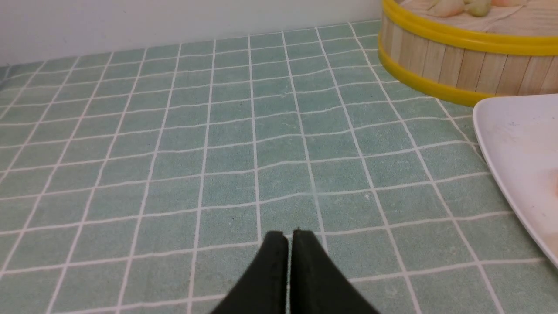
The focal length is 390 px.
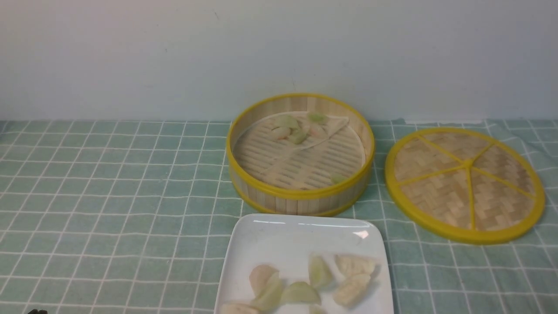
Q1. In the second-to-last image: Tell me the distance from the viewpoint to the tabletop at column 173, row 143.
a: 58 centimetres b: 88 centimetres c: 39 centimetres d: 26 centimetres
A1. c

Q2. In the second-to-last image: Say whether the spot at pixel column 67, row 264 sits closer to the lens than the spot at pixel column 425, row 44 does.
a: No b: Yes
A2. b

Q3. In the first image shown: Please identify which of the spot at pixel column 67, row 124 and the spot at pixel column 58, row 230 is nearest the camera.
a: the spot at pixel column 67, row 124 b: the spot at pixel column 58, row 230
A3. b

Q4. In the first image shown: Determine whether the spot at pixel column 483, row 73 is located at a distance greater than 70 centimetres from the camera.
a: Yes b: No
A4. b

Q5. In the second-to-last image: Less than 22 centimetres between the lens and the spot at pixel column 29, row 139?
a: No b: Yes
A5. a

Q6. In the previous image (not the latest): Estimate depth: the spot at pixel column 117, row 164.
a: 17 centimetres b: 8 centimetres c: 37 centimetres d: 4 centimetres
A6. c

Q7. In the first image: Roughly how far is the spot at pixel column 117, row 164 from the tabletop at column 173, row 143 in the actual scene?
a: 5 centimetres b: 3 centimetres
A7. a

